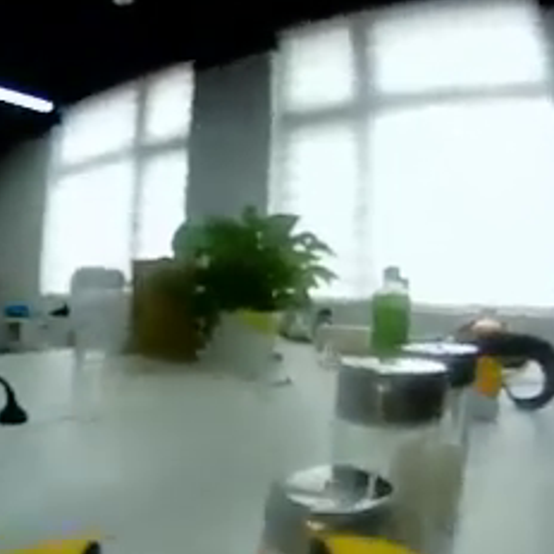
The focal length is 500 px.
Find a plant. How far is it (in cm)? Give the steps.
Location: (251, 259)
Endpoints: (193, 278), (320, 243)
Apparent span = sqrt((320 - 193)**2 + (278 - 243)**2) = 132 px
Real span ~ 29.9 cm
Distance = focal length * real span / apparent span = 500 * 29.9 / 132 = 113.3 cm
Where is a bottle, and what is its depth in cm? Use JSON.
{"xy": [390, 304], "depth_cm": 74.5}
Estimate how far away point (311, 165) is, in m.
2.81
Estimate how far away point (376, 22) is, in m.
2.47
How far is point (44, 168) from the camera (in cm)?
443.7
